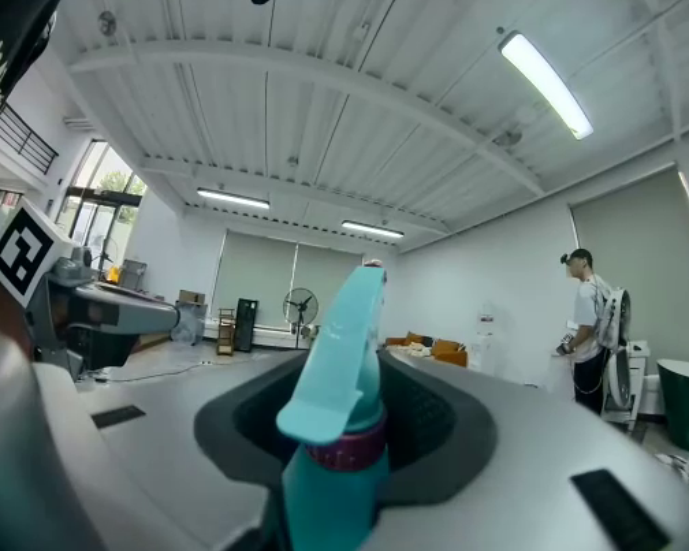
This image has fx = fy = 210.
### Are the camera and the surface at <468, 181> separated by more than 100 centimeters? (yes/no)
yes

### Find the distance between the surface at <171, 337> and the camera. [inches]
Around 128.4 inches.

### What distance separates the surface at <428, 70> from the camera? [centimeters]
The camera is 102.2 centimeters from the surface at <428, 70>.

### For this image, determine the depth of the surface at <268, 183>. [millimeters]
2752 millimeters, roughly.

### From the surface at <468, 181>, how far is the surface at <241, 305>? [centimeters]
I'd say 437.0 centimeters.

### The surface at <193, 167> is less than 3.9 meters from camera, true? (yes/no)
yes

